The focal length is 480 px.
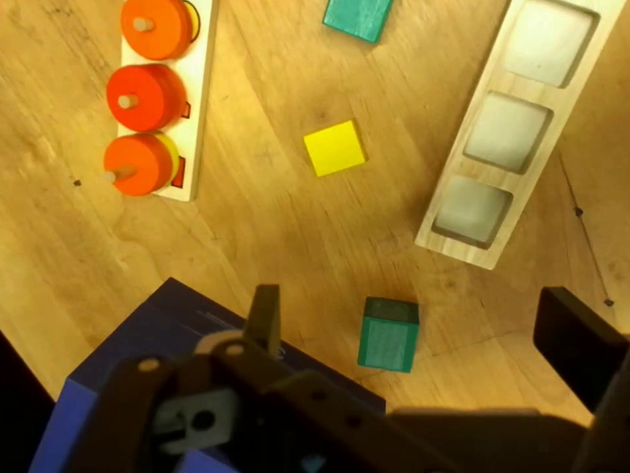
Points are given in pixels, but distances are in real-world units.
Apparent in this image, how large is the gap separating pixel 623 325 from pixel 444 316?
0.374 feet

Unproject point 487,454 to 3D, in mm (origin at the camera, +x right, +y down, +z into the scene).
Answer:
(31, 39, 85)

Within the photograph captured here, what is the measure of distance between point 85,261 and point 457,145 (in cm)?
28.4

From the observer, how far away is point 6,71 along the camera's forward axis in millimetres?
326

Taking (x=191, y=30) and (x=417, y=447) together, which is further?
(x=191, y=30)

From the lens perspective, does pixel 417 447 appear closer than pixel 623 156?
Yes

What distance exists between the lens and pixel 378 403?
0.36 meters

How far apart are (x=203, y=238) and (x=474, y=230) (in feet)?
0.61

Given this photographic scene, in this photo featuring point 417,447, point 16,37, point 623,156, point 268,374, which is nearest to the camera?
point 417,447

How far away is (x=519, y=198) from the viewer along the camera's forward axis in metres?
0.28

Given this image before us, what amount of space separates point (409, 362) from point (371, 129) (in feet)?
0.50

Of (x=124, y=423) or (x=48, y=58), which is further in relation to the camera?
(x=48, y=58)

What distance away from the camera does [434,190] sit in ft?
0.99

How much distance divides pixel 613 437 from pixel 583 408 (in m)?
0.31

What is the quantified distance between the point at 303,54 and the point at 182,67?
0.07 meters

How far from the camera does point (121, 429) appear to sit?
0.289 ft

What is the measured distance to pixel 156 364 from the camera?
0.351ft

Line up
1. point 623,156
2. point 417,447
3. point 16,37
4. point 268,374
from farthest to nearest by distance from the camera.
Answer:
point 16,37 → point 623,156 → point 268,374 → point 417,447

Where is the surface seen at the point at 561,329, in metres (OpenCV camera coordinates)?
(0.074, 0.028, 0.144)

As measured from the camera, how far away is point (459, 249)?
0.29 m

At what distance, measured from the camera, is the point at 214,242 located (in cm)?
34.5

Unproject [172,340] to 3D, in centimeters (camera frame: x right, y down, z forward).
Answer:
(-9.3, 6.8, 31.6)

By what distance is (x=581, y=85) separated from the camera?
0.26 meters
